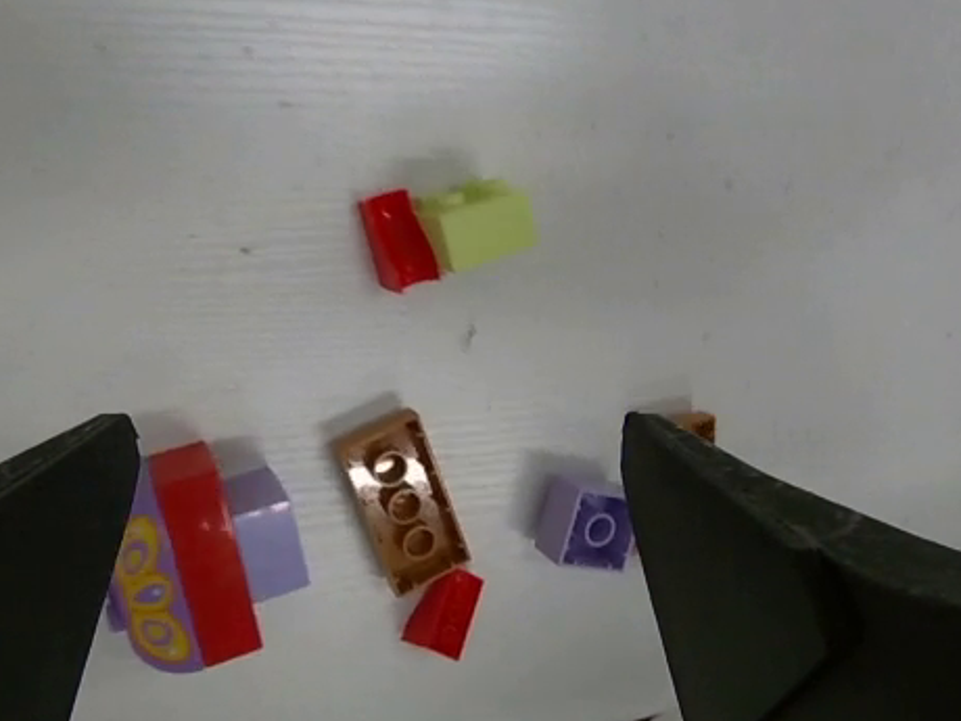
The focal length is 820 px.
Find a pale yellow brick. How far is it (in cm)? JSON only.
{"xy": [477, 222], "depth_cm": 26.3}
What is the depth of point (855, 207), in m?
0.357
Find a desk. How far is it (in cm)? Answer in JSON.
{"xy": [817, 80], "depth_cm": 33.7}
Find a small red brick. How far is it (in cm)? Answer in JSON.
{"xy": [443, 613], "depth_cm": 30.6}
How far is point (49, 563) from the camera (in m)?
0.115
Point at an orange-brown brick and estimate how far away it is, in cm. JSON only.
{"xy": [402, 500], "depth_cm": 29.9}
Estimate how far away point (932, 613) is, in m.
0.062
